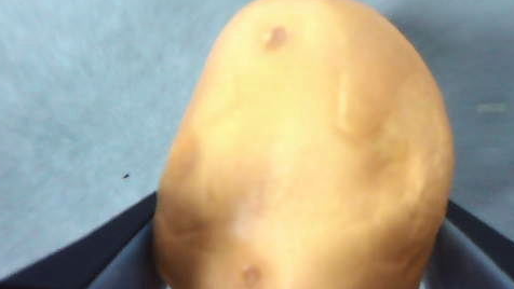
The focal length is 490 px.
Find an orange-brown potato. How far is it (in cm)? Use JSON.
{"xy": [305, 177], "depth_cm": 7.9}
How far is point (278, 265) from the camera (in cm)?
7.5
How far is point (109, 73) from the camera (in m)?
0.204
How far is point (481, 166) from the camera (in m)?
0.182
